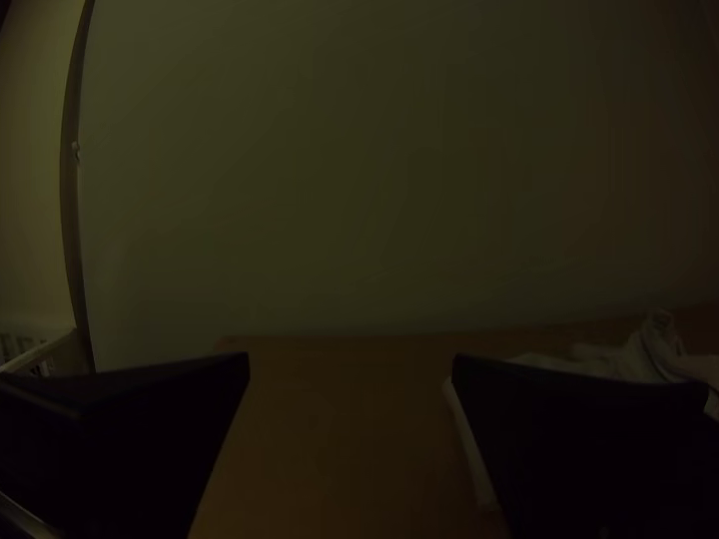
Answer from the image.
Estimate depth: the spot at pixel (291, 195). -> 56.9 cm.
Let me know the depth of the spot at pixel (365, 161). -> 56.0 cm.
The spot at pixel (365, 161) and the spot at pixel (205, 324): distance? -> 42.1 cm.
